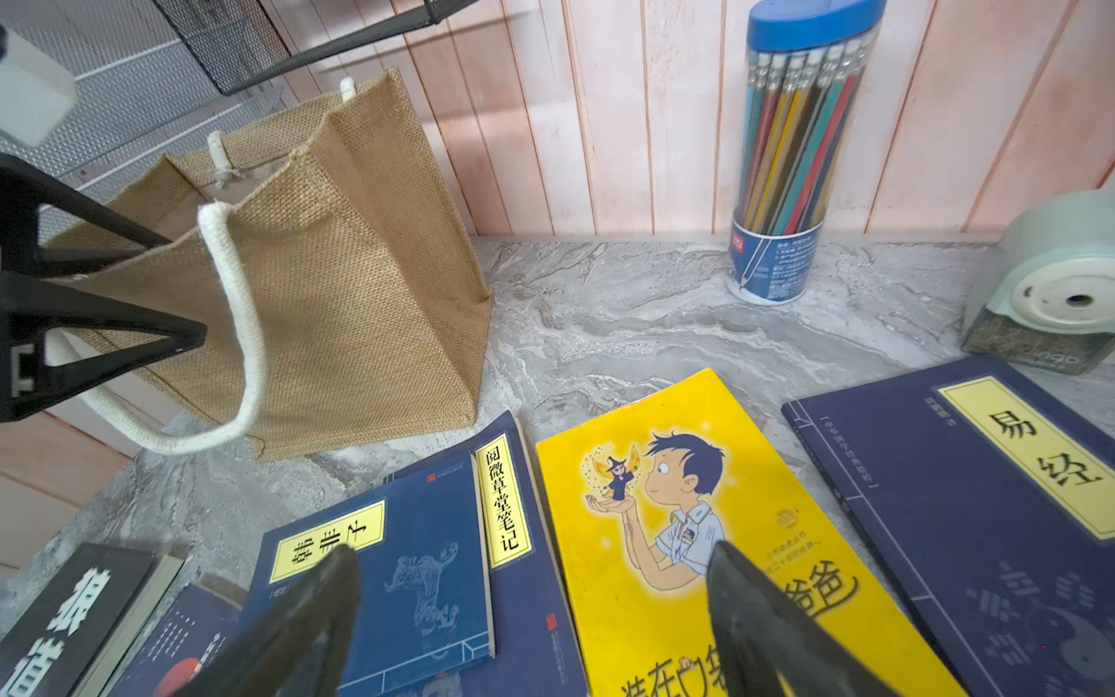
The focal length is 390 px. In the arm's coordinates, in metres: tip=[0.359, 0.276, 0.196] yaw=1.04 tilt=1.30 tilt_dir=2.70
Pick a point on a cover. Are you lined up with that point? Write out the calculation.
Cover: pixel (710, 487)
Going straight down, the gripper lands at: (631, 683)
Error right in the image ≈ 0.065 m
Error up in the image ≈ 0.087 m
Image right, in the arm's axes = (cos(yaw), sin(yaw)) = (cos(1.04), sin(1.04)) = (0.506, 0.862)
Image up, in the arm's axes = (-sin(yaw), cos(yaw)) = (-0.862, 0.506)
Move = error right · image right + error up · image up = 0.065 · (0.506, 0.862) + 0.087 · (-0.862, 0.506) = (-0.042, 0.100) m
Target = tip + move = (0.359, 0.276) + (-0.042, 0.100) = (0.317, 0.376) m
Distance to move = √((-0.042)² + 0.100²) = 0.108 m
Lined up (within 0.02 m)? 0.108 ≥ 0.02, so no
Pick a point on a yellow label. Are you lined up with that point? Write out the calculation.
Yellow label: pixel (358, 528)
Going straight down, the gripper lands at: (631, 683)
Error right in the image ≈ -0.193 m
Error up in the image ≈ 0.094 m
Image right, in the arm's axes = (cos(yaw), sin(yaw)) = (cos(1.04), sin(1.04)) = (0.506, 0.862)
Image up, in the arm's axes = (-sin(yaw), cos(yaw)) = (-0.862, 0.506)
Move = error right · image right + error up · image up = -0.193 · (0.506, 0.862) + 0.094 · (-0.862, 0.506) = (-0.179, -0.119) m
Target = tip + move = (0.359, 0.276) + (-0.179, -0.119) = (0.180, 0.157) m
Distance to move = √((-0.179)² + (-0.119)²) = 0.215 m
Lined up (within 0.02 m)? 0.215 ≥ 0.02, so no
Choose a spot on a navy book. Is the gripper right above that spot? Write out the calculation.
Navy book: pixel (970, 473)
Going straight down, the gripper lands at: (631, 683)
Error right in the image ≈ 0.204 m
Error up in the image ≈ 0.083 m
Image right, in the arm's axes = (cos(yaw), sin(yaw)) = (cos(1.04), sin(1.04)) = (0.506, 0.862)
Image up, in the arm's axes = (-sin(yaw), cos(yaw)) = (-0.862, 0.506)
Move = error right · image right + error up · image up = 0.204 · (0.506, 0.862) + 0.083 · (-0.862, 0.506) = (0.032, 0.218) m
Target = tip + move = (0.359, 0.276) + (0.032, 0.218) = (0.391, 0.494) m
Distance to move = √(0.032² + 0.218²) = 0.220 m
Lined up (within 0.02 m)? 0.220 ≥ 0.02, so no
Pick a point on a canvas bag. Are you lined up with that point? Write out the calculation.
Canvas bag: pixel (366, 279)
Going straight down, the gripper lands at: (631, 683)
Error right in the image ≈ -0.129 m
Error up in the image ≈ 0.191 m
Image right, in the arm's axes = (cos(yaw), sin(yaw)) = (cos(1.04), sin(1.04)) = (0.506, 0.862)
Image up, in the arm's axes = (-sin(yaw), cos(yaw)) = (-0.862, 0.506)
Move = error right · image right + error up · image up = -0.129 · (0.506, 0.862) + 0.191 · (-0.862, 0.506) = (-0.230, -0.015) m
Target = tip + move = (0.359, 0.276) + (-0.230, -0.015) = (0.129, 0.261) m
Distance to move = √((-0.230)² + (-0.015)²) = 0.230 m
Lined up (within 0.02 m)? 0.230 ≥ 0.02, so no
